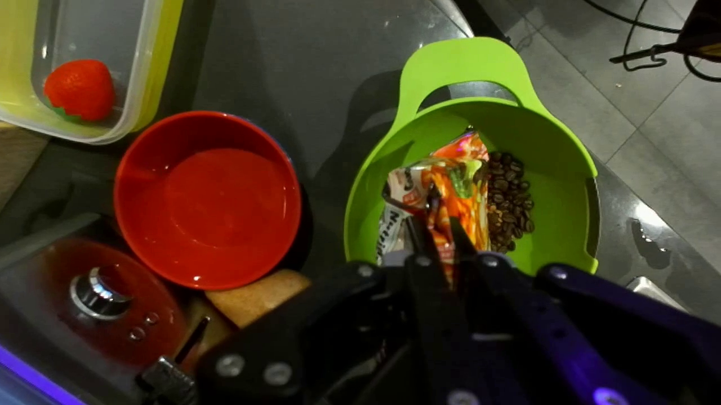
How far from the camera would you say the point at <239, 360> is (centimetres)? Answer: 8.6 centimetres
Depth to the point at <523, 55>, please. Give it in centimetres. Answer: 121.3 centimetres
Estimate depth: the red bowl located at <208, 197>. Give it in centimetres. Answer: 36.1 centimetres
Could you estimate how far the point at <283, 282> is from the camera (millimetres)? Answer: 338 millimetres
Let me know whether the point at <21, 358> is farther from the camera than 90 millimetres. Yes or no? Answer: yes
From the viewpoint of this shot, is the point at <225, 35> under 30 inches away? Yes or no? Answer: yes
